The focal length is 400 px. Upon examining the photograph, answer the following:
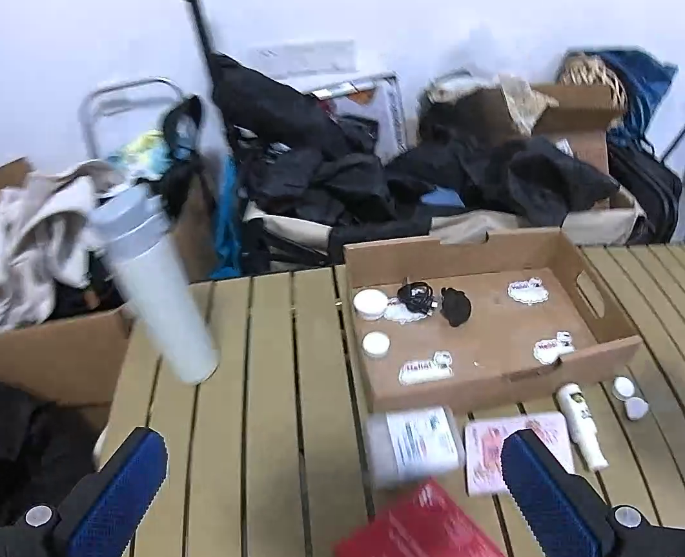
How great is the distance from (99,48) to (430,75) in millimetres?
839

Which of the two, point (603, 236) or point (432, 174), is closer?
point (603, 236)

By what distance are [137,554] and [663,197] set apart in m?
0.984

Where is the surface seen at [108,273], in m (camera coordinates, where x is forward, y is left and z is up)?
(0.538, 0.360, 0.015)

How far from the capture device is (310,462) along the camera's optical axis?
0.349 meters

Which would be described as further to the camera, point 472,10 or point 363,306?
point 472,10

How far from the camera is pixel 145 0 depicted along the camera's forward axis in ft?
2.265

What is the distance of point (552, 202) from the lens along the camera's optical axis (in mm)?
587

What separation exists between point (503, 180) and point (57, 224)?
0.699m

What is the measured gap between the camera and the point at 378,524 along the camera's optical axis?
0.269 meters

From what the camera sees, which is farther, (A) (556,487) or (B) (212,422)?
(B) (212,422)

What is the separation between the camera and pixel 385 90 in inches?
33.48

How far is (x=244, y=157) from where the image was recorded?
716 mm

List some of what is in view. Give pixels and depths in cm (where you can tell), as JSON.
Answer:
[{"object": "shallow cardboard tray", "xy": [586, 287]}, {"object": "pink packet", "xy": [487, 455], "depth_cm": 32.5}, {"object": "white tube", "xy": [583, 425], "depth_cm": 32.5}, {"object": "tall white bottle", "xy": [160, 287], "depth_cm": 33.7}, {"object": "slatted table", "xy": [232, 486], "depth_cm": 33.1}, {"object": "clear tub", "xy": [415, 444]}]

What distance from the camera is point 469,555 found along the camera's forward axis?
242 millimetres

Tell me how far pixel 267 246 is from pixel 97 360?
342 millimetres

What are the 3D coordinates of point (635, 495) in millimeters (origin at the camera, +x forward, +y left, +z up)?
(279, -306, -212)

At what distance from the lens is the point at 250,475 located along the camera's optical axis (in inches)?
13.40
